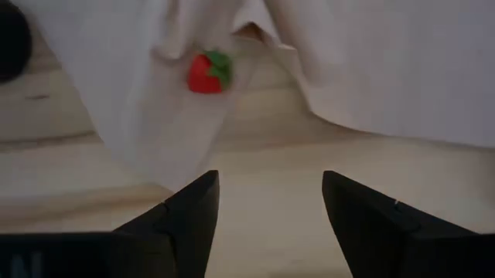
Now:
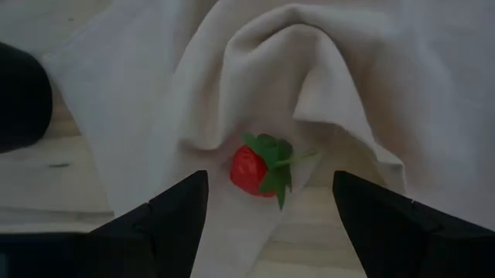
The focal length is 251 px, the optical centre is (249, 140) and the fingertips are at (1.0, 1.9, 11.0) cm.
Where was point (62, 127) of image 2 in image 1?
[40, 63]
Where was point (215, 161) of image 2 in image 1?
[177, 72]
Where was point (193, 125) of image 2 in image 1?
[161, 39]
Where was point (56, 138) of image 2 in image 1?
[35, 73]
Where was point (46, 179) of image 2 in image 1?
[26, 111]
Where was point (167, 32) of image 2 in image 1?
out of view
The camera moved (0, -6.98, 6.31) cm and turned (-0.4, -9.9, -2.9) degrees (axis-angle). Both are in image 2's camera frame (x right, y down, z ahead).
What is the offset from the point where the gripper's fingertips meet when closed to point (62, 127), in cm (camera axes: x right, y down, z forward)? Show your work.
Same point in image 1: (40, 63)
Lens distortion: small
With the camera's turn undone = (40, 63) rotated by (0.4, 9.9, 2.9) degrees = (108, 62)
Shift in y = 62 − 127 = -65 px
Pixels from centre = 62 − 140 = -78 px
Depth = (focal length × move down − pixels from centre × move ahead) / shift = (251 × (-6.98) − (-78) × 6.31) / (-65) = (-1751.98 − (-492.18)) / (-65) = -1259.8 / (-65) = 19.4 cm
Right of the camera = (x − centre x) × depth / focal length = (62 − 249) × 19.4 / 251 = -14.5 cm
Down from the camera = (y − centre y) × depth / focal length = (127 − 140) × 19.4 / 251 = -1.0 cm
Offset = (right, down, depth) − fingertips = (-14.5, -1.0, 19.4) − (1.0, 1.9, 11.0) = (-15.5, -2.9, 8.4) cm
If I closed now, would that point be between the fingertips? no
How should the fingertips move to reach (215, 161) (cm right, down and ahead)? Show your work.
Same point in image 1: (177, 72)
Lens distortion: small
With the camera's turn undone = (177, 72) rotated by (0.4, 9.9, 2.9) degrees = (225, 70)
Shift in y = 70 − 161 = -91 px
Pixels from centre = 70 − 140 = -70 px
Depth = (focal length × move down − pixels from centre × move ahead) / shift = (251 × (-6.98) − (-70) × 6.31) / (-91) = (-1751.98 − (-441.7)) / (-91) = -1310.28 / (-91) = 14.4 cm
Right of the camera = (x − centre x) × depth / focal length = (215 − 249) × 14.4 / 251 = -2.0 cm
Down from the camera = (y − centre y) × depth / focal length = (161 − 140) × 14.4 / 251 = 1.2 cm
Offset = (right, down, depth) − fingertips = (-2.0, 1.2, 14.4) − (1.0, 1.9, 11.0) = (-3.0, -0.7, 3.4) cm
If I closed now, would that point be between the fingertips? no
